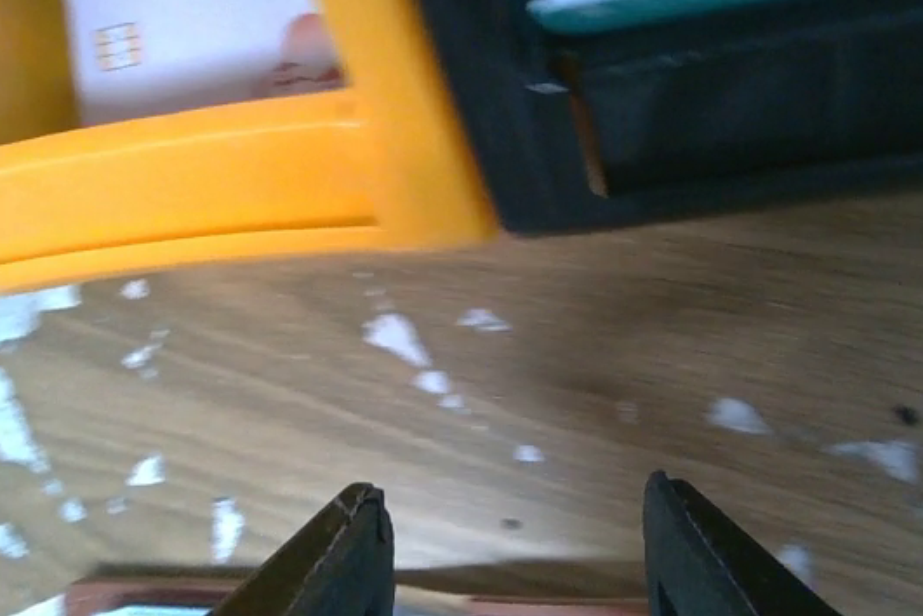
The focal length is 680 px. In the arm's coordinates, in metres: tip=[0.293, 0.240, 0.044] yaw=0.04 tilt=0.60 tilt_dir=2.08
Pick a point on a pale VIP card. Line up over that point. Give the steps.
Pale VIP card: pixel (190, 6)
Going straight down, the gripper lands at: (571, 475)
Gap right in the picture ~ -0.081 m
Gap up in the picture ~ 0.099 m
Picture right, in the arm's axes = (cos(yaw), sin(yaw)) = (cos(0.04), sin(0.04)) = (0.999, 0.040)
Picture up, in the arm's axes = (-sin(yaw), cos(yaw)) = (-0.040, 0.999)
Move = gap right * picture right + gap up * picture up = -0.081 * (0.999, 0.040) + 0.099 * (-0.040, 0.999) = (-0.085, 0.096) m
New position = tip + move = (0.293, 0.240) + (-0.085, 0.096) = (0.208, 0.336) m
Distance to move = sqrt((-0.085)**2 + 0.096**2) = 0.128 m
Already lined up (within 0.02 m)? 0.128 >= 0.02, so no
